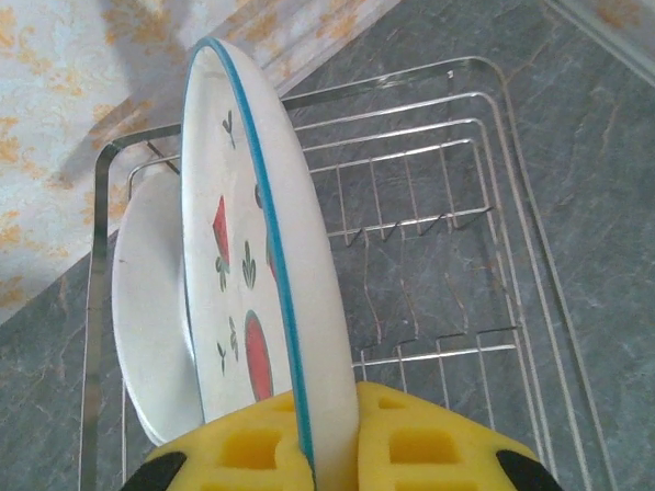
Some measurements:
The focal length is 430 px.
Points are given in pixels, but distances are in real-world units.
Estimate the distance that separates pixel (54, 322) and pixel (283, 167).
Approximately 18.2 in
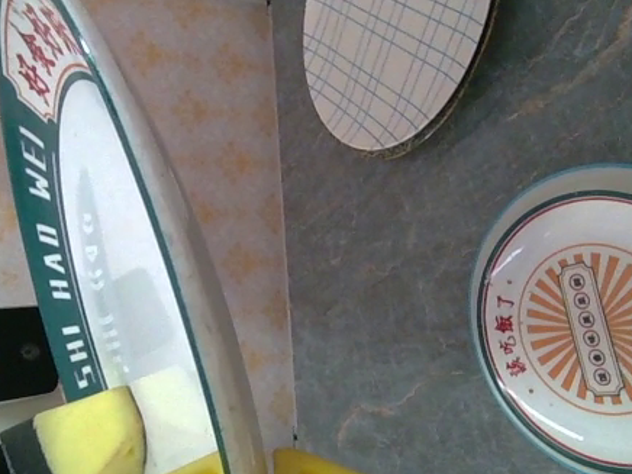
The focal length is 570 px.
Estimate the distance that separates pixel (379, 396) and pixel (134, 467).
Approximately 17.8 in
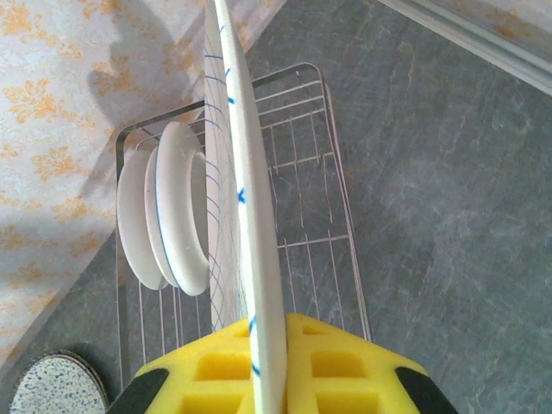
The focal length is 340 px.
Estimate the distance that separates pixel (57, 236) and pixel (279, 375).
Approximately 23.2 in
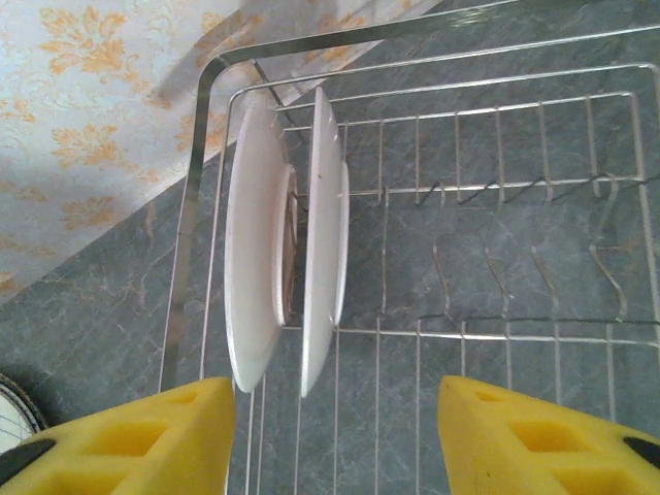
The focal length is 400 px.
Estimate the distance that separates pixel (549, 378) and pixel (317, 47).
Approximately 11.2 in
